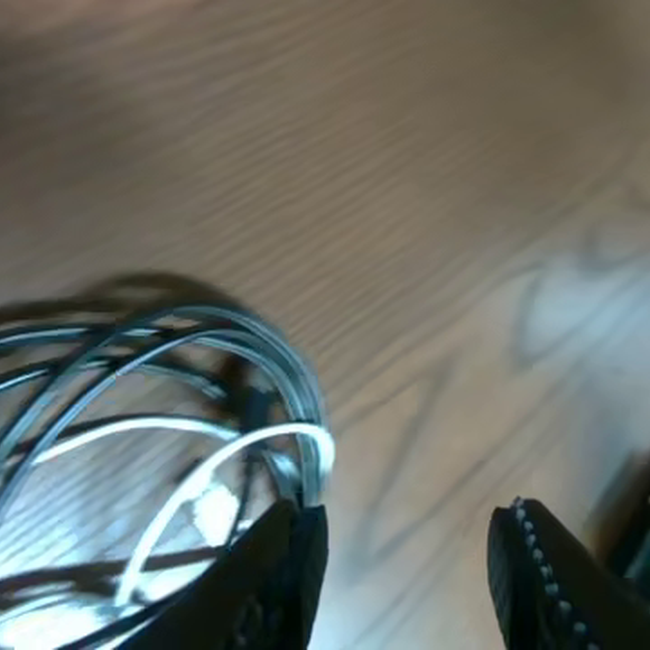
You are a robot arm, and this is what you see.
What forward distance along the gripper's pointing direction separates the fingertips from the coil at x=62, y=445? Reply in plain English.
2.9 inches.
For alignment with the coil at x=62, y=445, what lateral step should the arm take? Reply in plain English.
4.1 inches to the left to line up with the coil at x=62, y=445.
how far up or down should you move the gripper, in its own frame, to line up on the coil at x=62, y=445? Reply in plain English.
The TCP, moving up or down in the gripper's frame to center on the coil at x=62, y=445, needs to go 1.5 inches down.
